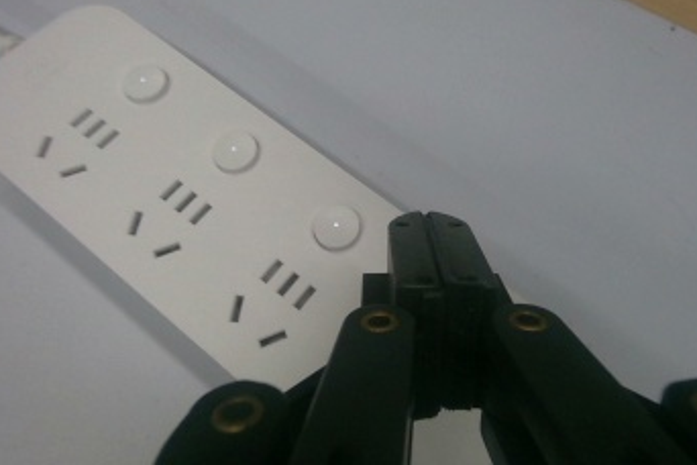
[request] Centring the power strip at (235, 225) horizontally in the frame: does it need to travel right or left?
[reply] right
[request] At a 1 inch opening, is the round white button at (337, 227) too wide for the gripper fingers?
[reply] No.
